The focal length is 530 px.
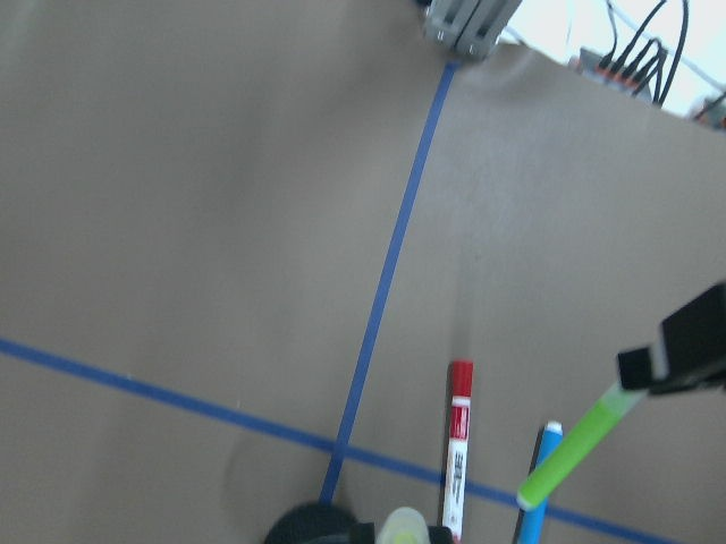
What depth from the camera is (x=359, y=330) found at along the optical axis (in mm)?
452

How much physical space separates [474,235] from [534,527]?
0.839ft

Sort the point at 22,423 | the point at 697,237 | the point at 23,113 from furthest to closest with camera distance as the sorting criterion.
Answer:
the point at 697,237, the point at 23,113, the point at 22,423

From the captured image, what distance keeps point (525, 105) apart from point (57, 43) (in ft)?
1.458

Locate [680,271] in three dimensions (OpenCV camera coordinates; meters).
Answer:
(0.323, -0.003, 0.536)

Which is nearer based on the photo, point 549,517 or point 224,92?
point 549,517

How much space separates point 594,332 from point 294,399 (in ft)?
0.945

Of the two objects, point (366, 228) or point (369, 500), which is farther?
point (366, 228)

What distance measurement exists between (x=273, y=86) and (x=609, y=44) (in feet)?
1.666

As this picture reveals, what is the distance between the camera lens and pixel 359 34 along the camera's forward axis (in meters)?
0.522

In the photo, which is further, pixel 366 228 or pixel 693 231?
pixel 693 231

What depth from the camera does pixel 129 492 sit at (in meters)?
0.387

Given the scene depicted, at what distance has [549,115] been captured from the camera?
0.547 meters

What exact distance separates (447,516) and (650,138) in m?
0.443

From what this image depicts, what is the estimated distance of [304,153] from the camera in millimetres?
481

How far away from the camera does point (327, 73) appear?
505mm

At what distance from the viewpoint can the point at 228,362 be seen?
42.4 cm

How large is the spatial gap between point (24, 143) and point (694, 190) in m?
0.650

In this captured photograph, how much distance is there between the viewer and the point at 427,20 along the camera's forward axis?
1.721 ft

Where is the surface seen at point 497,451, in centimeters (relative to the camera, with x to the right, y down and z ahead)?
(11.5, 15.2, 45.1)

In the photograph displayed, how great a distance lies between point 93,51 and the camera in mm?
463

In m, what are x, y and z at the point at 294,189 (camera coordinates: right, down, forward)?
(-0.061, -0.076, 0.471)

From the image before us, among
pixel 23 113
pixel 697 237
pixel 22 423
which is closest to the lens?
pixel 22 423
